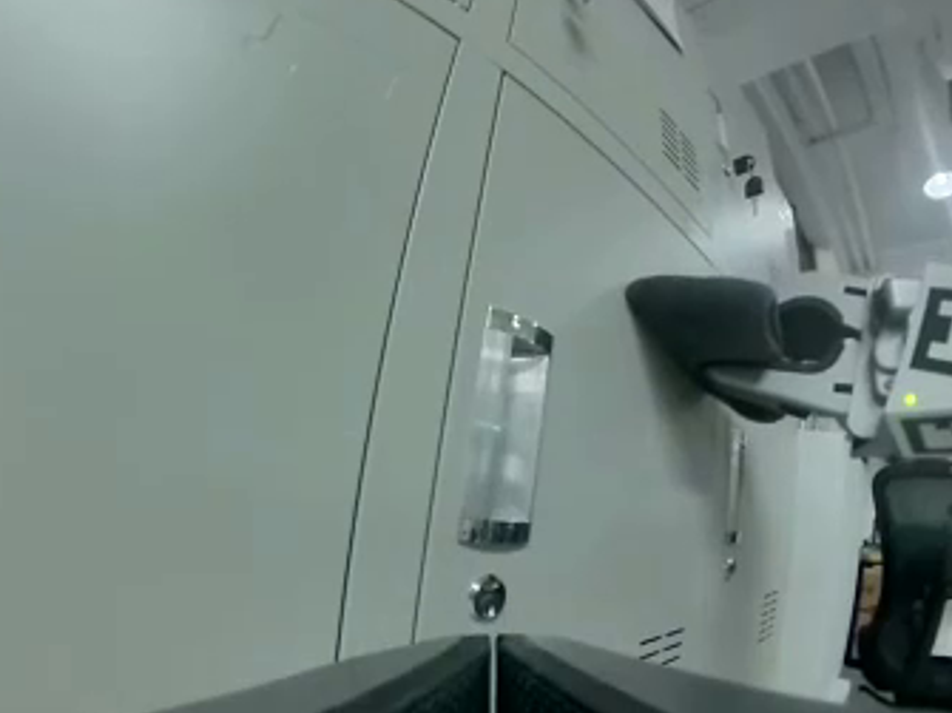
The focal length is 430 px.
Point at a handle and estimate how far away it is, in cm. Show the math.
Location: (501, 430)
Endpoints: (492, 548), (519, 317)
Span in pixels = √((519 - 492)² + (548 - 317)²) = 233 px
Physical span ≈ 10.8 cm
Depth = focal length × physical span / span in pixels = 430 × 10.8 / 233 = 19.9 cm
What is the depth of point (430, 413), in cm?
16.8
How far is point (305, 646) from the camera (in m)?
0.132
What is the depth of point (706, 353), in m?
0.259
